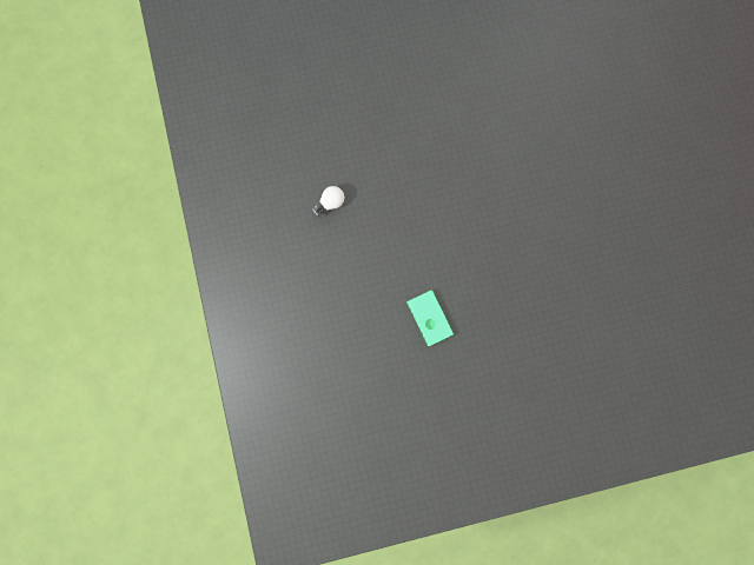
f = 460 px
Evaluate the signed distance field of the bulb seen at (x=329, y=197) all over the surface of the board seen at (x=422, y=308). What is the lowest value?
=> About 15 centimeters
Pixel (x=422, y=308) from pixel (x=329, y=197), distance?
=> About 19 centimeters
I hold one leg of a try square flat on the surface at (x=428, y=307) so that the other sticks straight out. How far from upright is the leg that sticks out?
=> About 0 deg
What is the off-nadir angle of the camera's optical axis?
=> About 6 deg
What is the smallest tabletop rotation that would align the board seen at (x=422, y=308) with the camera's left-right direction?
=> About 65 deg
